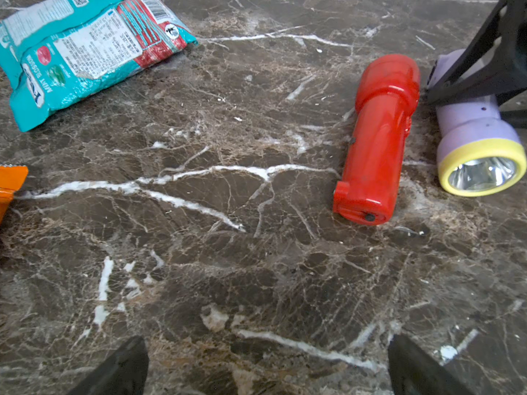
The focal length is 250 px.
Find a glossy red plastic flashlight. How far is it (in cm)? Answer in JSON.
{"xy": [390, 82], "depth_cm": 17.7}
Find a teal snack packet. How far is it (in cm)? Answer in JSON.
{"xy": [72, 44], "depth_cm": 21.2}
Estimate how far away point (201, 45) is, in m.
0.25
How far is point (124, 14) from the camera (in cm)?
21.8
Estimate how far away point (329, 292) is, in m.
0.15
